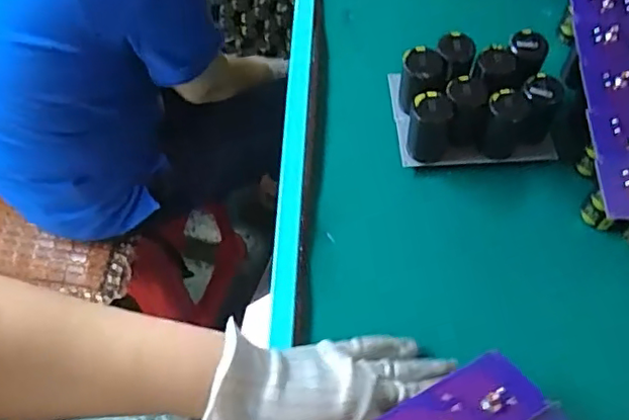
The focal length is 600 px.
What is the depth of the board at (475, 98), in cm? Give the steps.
Edges: (390, 96), (564, 96)
Actual size ≈ 15.6 cm
Size in the image = 564 - 390 = 174 px
Distance from the camera = focal length × actual size / size in the image = 600 × 15.6 / 174 = 53.8 cm
